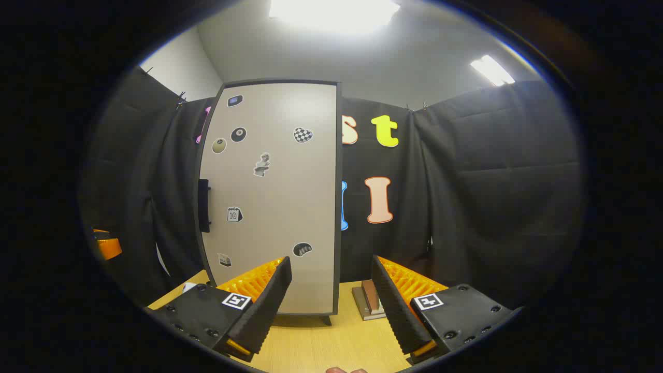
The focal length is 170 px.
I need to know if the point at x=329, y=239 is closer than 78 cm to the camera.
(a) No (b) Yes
b
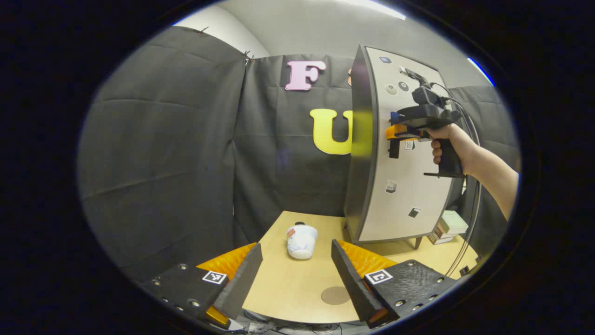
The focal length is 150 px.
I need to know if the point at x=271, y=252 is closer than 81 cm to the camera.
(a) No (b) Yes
b
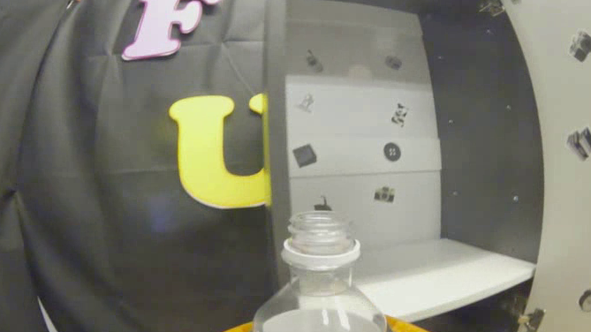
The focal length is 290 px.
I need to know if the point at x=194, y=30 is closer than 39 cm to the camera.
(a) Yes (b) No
b
